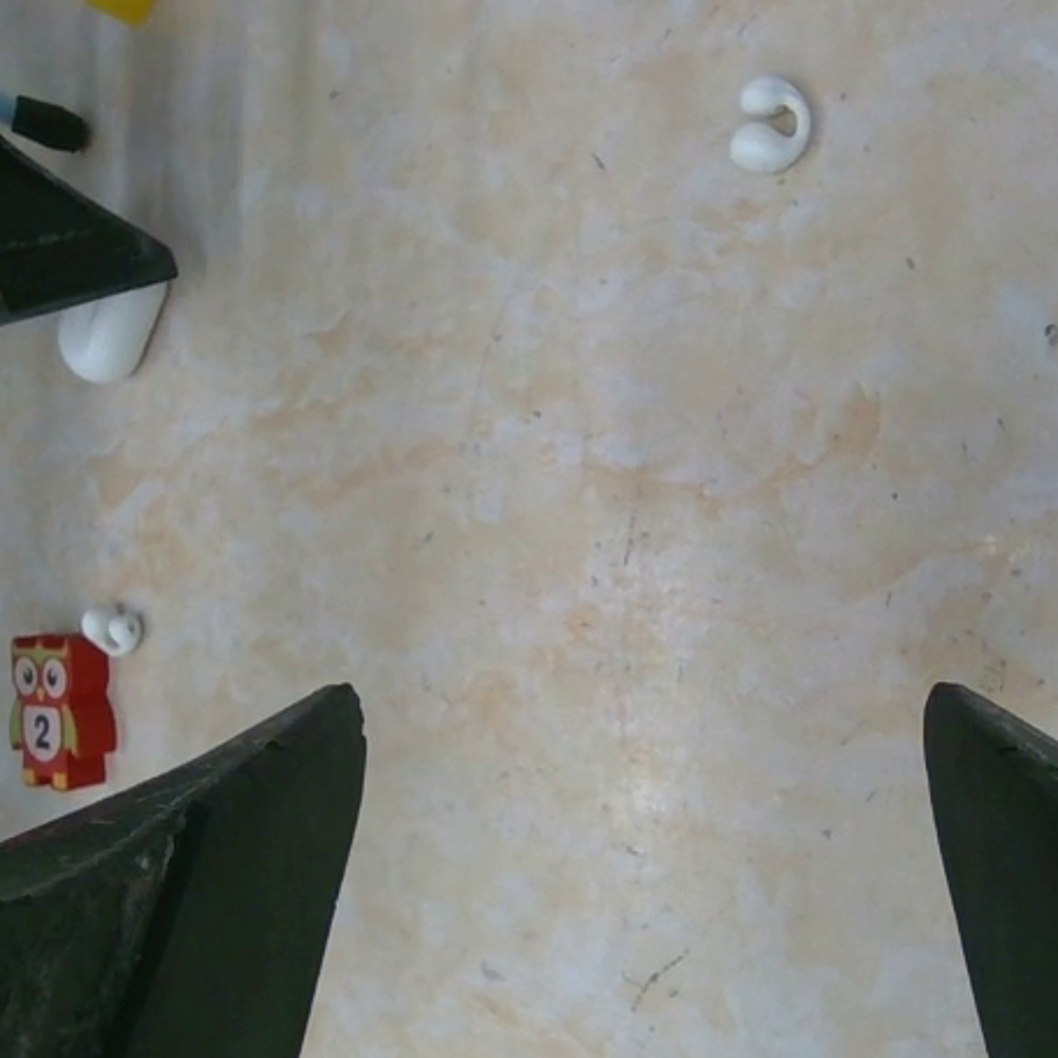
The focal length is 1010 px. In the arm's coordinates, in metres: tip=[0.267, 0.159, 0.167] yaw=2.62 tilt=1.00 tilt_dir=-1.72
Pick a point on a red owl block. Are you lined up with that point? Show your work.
Red owl block: at (66, 720)
Going straight down, the gripper lands at: (918, 654)
Error right in the picture ≈ -0.380 m
Error up in the picture ≈ -0.043 m
Picture right, in the arm's axes = (cos(yaw), sin(yaw)) = (cos(2.62), sin(2.62)) = (-0.867, 0.498)
Picture up, in the arm's axes = (-sin(yaw), cos(yaw)) = (-0.498, -0.867)
Move = error right × picture right + error up × picture up = -0.380 × (-0.867, 0.498) + (-0.043) × (-0.498, -0.867) = (0.351, -0.152) m
Target = tip + move = (0.267, 0.159) + (0.351, -0.152) = (0.618, 0.007) m
Length of the move = √(0.351² + (-0.152)²) = 0.382 m
Lined up (within 0.02 m)? 0.382 ≥ 0.02, so no
